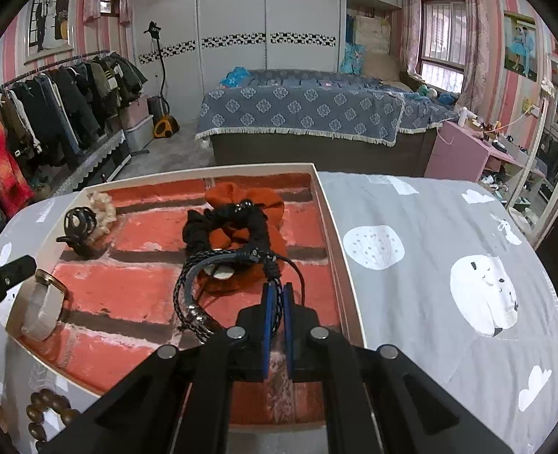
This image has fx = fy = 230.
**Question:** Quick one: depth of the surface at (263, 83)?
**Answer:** 2.10 m

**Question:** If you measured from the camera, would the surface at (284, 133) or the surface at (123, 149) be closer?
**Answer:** the surface at (284, 133)

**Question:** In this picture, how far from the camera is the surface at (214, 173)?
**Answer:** 0.25 m

